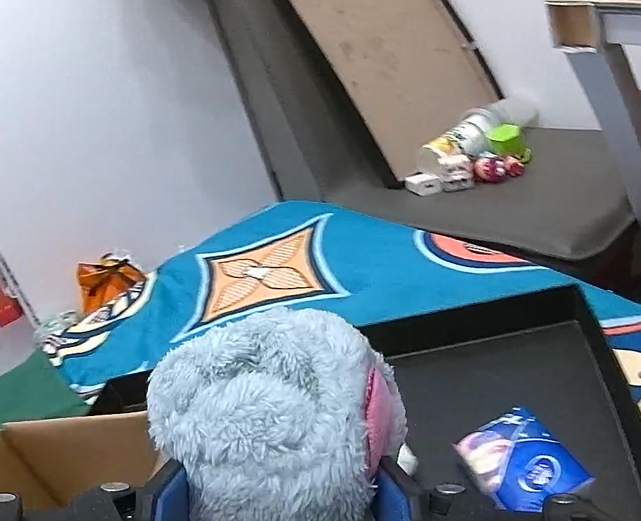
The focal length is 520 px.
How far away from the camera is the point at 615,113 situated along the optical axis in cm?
39.3

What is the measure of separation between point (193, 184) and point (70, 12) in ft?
2.230

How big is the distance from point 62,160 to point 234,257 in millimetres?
1019

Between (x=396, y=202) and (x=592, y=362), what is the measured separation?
0.454 metres

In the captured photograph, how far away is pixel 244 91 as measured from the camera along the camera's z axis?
164.8cm

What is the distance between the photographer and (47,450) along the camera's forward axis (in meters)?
0.288

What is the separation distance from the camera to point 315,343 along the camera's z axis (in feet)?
0.428

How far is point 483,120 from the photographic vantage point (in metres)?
0.787

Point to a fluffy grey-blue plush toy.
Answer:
[270,430]

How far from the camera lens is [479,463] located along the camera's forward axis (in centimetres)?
26.1

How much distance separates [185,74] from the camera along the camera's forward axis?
153.3 centimetres

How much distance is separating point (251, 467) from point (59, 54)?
5.002 feet

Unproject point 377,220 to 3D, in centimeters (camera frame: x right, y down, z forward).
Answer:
(6.4, -4.6, 59.7)

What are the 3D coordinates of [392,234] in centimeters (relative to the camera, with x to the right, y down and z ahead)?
(7.6, -2.9, 55.5)

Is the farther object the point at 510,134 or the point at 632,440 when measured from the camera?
the point at 510,134

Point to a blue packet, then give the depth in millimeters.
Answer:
[524, 462], 250 millimeters

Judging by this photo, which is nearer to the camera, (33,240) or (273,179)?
(33,240)

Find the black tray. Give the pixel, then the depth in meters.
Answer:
[538,360], 0.337 meters

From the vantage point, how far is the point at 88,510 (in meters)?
0.078

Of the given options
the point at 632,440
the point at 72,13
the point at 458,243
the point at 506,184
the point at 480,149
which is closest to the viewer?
the point at 632,440
